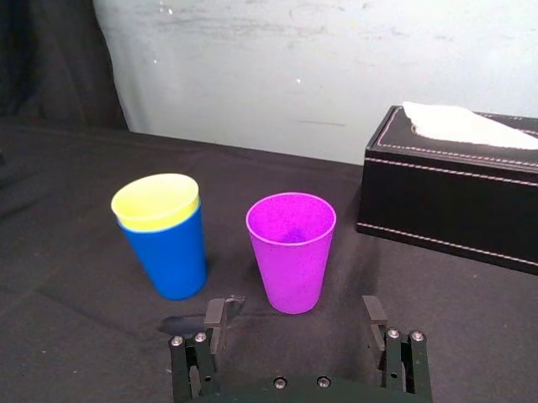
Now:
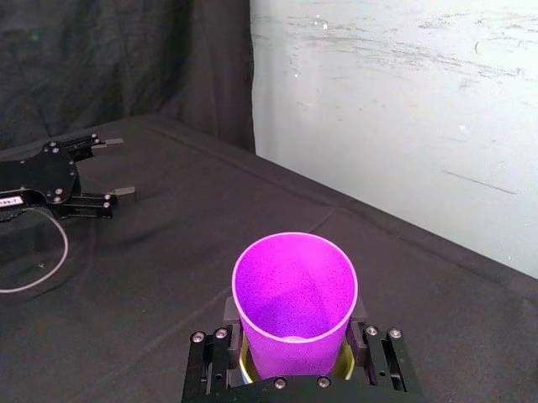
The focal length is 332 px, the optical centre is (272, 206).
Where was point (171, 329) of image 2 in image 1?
[65, 259]
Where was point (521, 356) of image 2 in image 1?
[340, 205]
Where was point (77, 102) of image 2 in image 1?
out of view
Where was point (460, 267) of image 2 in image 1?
[301, 168]
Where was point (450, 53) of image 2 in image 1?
[273, 21]
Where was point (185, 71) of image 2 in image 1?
[37, 69]
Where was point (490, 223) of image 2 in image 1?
[338, 154]
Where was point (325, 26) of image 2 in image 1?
[170, 11]
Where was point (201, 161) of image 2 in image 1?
[72, 144]
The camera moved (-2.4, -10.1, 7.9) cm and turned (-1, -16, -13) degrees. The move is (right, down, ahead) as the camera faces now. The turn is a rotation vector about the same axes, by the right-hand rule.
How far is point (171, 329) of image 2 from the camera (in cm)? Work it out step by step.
In image 1: (65, 259)
Lens distortion: small
Without the rotation = (65, 259) rotated by (1, 16, 13) degrees = (172, 215)
Parallax in y = 215 - 329 = -114 px
Pixels from centre = 215 - 206 = 9 px
Depth = (focal length · move down - pixels from centre · move ahead) / parallax = (332 · (-10.1) - 9 · 7.9) / (-114) = (-3353.2 - 71.1) / (-114) = -3424.3 / (-114) = 30.0 cm
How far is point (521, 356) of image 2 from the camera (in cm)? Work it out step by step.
In image 1: (340, 205)
Lens distortion: small
Without the rotation = (340, 205) rotated by (1, 16, 13) degrees = (443, 227)
Parallax in y = 227 - 356 = -129 px
Pixels from centre = 227 - 206 = 21 px
Depth = (focal length · move down - pixels from centre · move ahead) / parallax = (332 · (-10.1) - 21 · 7.9) / (-129) = (-3353.2 - 165.9) / (-129) = -3519.1 / (-129) = 27.3 cm
